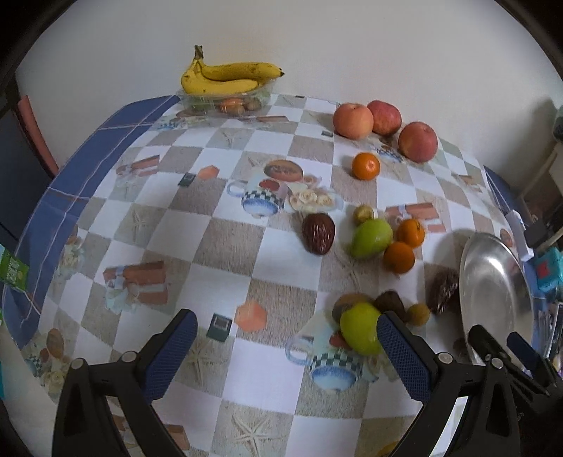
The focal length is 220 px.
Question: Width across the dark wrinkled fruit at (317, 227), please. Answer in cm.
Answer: About 3.3 centimetres.

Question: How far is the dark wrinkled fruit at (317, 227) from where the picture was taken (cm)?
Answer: About 21.4 centimetres.

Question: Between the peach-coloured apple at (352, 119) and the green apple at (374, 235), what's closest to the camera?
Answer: The green apple.

